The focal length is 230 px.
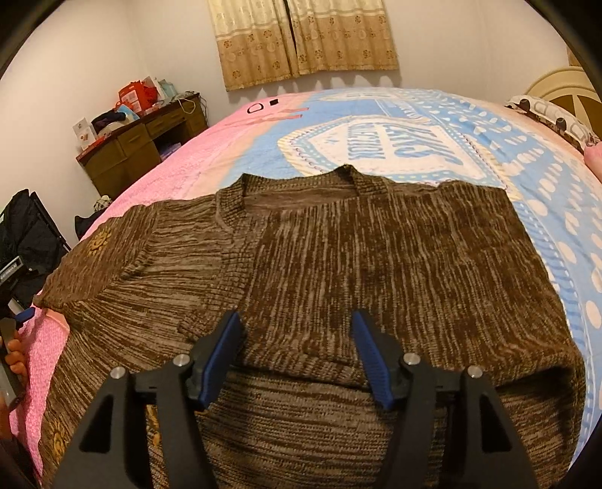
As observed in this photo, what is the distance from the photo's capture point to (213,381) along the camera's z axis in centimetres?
7.0

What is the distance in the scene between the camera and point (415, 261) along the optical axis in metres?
0.13

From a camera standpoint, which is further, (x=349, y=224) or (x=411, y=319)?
(x=349, y=224)

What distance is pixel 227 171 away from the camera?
0.980ft

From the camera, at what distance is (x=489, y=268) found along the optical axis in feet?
0.34

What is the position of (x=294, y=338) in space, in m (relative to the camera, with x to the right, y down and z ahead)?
(0.001, 0.041, 0.111)

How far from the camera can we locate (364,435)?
0.07 metres

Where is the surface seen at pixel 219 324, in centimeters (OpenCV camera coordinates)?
(-3.4, 3.0, 9.8)

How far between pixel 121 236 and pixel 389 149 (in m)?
0.36

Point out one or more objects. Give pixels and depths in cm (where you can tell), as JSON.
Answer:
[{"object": "brown marled knit cardigan", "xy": [339, 271], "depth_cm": 13.6}, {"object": "beige curtains", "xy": [305, 38]}]

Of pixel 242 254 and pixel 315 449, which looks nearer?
pixel 315 449

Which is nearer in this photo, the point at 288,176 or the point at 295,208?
the point at 295,208

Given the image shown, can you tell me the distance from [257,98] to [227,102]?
0.31 metres

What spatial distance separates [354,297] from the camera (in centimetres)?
12.2

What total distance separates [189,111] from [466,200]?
2212mm

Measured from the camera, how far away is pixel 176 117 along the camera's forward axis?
4.897ft

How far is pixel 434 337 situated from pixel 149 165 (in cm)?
178.3

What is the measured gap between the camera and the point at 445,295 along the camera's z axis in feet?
0.35
